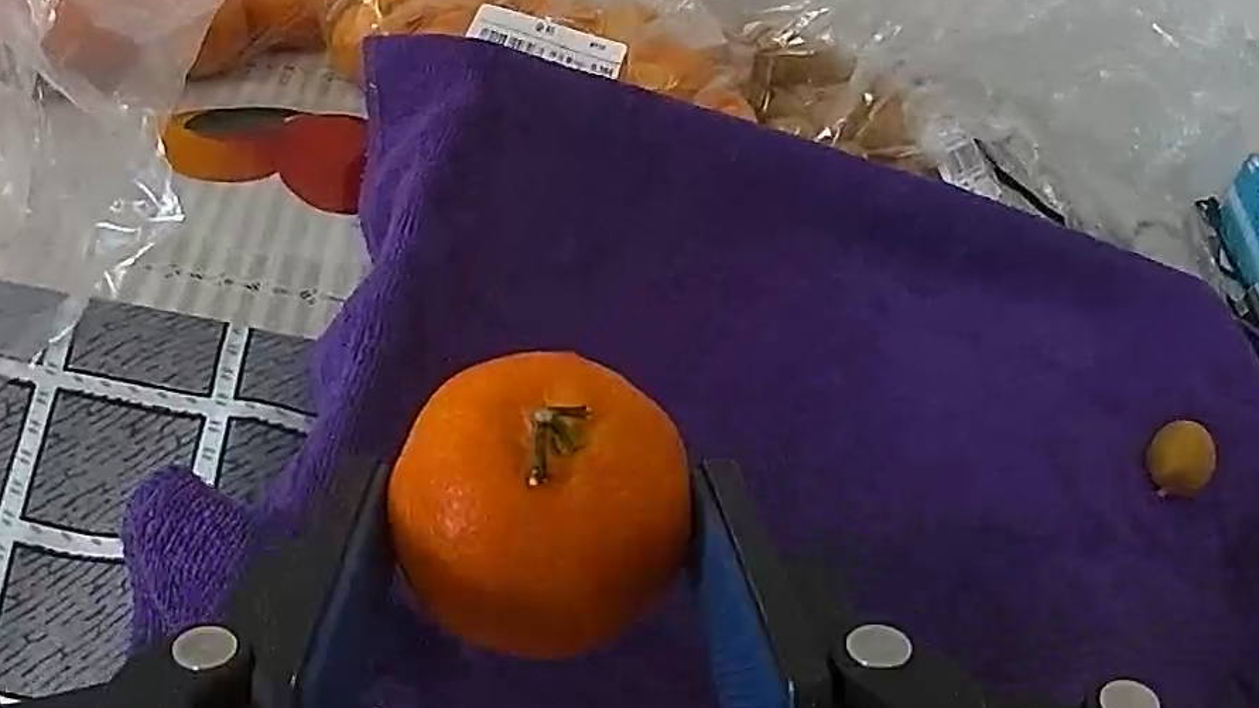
The true width of the large orange at pixel (x=540, y=513) is 1.5in.
Along the camera's viewing axis, the purple towel at pixel (x=933, y=379) is 10.1in out.
The distance of the large orange at pixel (x=540, y=513) from the purple towel at pixel (x=933, y=379) is about 7.9in.
